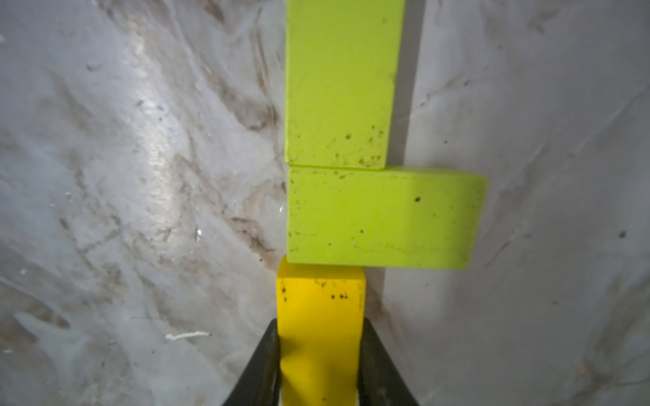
The gripper should point straight at the crosswise lime green brick @ (382, 218). How far must it move in each in-plane direction? Answer: Right 1.8cm / up 5.2cm
To reach the yellow brick @ (321, 301), how far do I go left or right, up or down, forward or back? Answer: Left 0.0cm / up 2.5cm / back 0.8cm
